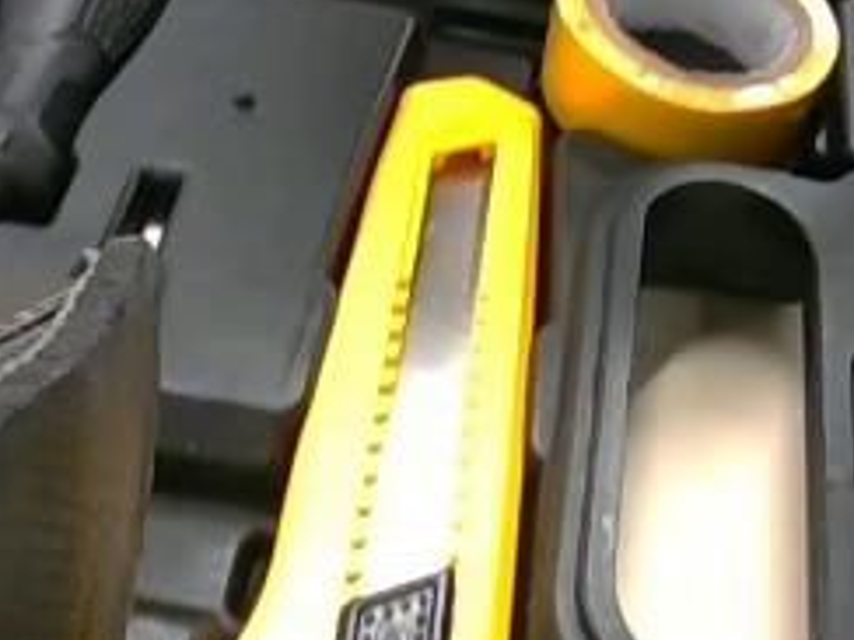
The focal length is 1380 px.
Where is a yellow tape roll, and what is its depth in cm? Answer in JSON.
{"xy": [694, 113], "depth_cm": 21.1}
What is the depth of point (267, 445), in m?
0.178
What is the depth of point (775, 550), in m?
0.180
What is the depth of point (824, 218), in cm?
20.5
